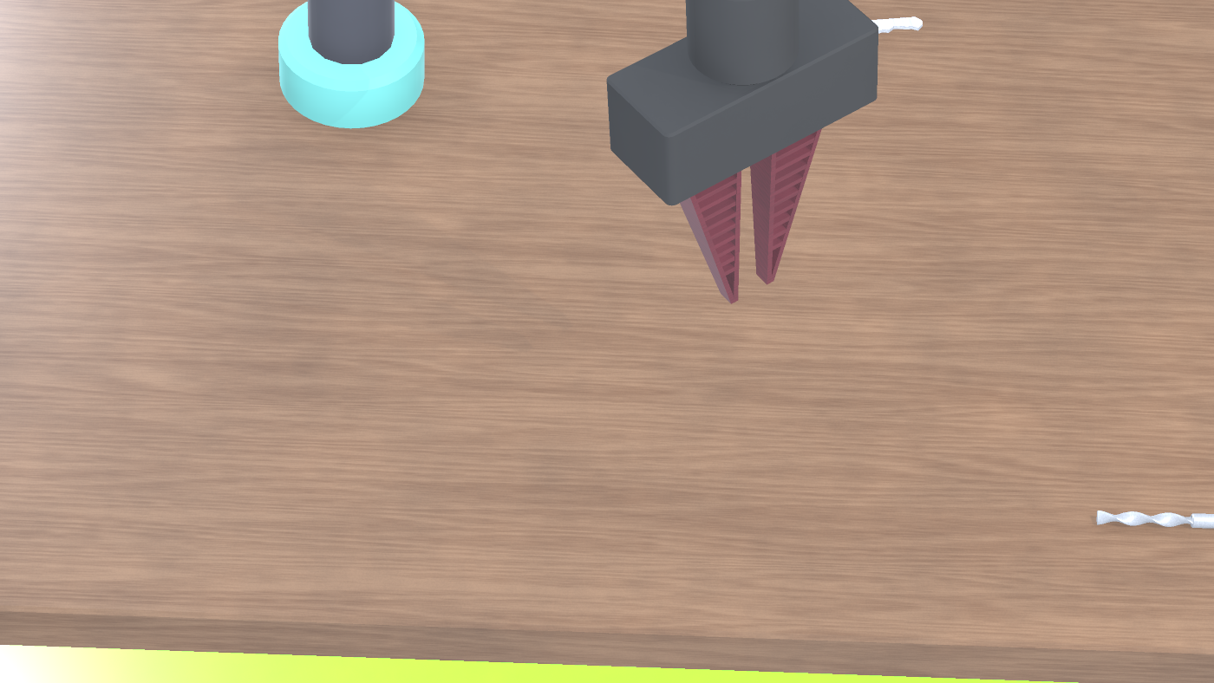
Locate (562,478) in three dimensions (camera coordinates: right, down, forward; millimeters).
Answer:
(-22, 66, 1645)

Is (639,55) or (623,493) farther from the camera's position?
(639,55)

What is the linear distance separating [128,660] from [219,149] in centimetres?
63.7

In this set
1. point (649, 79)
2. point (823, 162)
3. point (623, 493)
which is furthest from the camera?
point (823, 162)

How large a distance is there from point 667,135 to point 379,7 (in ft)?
1.099

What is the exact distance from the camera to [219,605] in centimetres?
158.4

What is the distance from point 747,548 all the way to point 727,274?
0.135 m

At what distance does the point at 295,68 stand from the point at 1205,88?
494mm

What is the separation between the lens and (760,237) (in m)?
1.595

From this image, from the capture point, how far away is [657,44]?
1.853m

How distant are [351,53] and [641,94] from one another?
1.078ft

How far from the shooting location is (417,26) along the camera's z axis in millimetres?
1804

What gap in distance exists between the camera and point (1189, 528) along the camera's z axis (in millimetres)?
1643

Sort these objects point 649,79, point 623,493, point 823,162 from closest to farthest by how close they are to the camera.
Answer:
point 649,79 < point 623,493 < point 823,162

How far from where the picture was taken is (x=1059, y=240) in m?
1.768

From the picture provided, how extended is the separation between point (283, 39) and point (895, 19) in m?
0.339

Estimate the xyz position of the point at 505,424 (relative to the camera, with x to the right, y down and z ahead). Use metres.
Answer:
(-0.050, 0.041, 1.666)

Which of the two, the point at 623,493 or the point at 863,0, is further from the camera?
the point at 863,0

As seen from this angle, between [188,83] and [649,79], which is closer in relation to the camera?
[649,79]

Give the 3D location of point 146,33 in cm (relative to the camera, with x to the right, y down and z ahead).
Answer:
(-24.9, -16.7, 183.9)

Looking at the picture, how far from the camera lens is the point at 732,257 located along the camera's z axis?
1580 millimetres

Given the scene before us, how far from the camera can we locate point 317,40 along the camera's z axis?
5.834ft

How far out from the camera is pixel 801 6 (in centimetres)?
152.0
